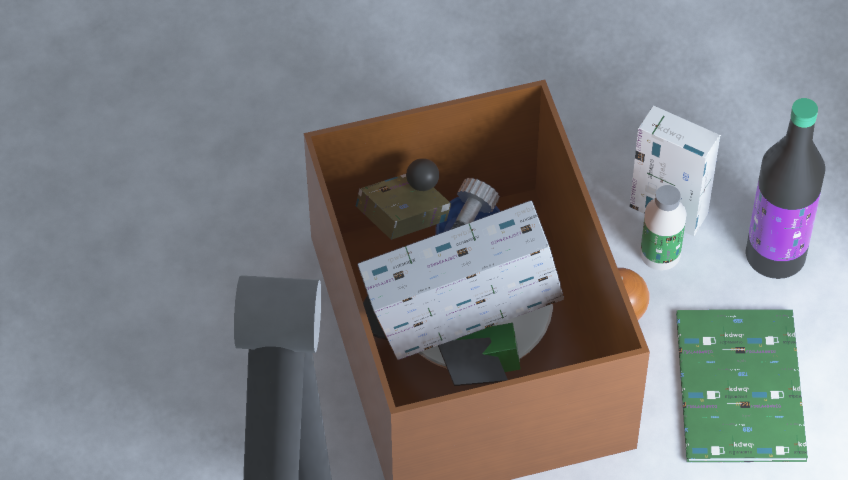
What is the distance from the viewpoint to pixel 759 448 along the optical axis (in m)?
2.986

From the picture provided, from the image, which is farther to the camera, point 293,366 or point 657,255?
point 657,255

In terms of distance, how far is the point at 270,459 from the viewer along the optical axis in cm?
230.1

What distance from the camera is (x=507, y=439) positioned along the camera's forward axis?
2892 mm

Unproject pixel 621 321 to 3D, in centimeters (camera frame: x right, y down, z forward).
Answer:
(22.7, 9.4, 289.1)

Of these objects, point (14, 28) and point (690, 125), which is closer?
point (690, 125)

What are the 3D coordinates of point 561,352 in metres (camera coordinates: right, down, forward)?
(0.168, 0.137, 3.070)

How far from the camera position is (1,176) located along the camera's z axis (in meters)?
3.226

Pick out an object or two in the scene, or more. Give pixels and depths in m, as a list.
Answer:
- box (401, 206): 3.010 m
- tile (471, 362): 2.953 m

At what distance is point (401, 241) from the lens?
3163 mm

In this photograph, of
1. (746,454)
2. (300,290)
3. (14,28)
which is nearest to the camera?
(300,290)

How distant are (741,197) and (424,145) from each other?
16.97 inches

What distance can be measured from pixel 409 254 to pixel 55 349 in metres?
0.509

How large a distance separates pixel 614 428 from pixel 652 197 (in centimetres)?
35.1

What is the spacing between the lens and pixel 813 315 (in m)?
3.103

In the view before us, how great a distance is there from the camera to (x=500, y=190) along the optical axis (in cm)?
318.8

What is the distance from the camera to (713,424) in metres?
3.005

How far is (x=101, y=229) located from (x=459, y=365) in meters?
0.531
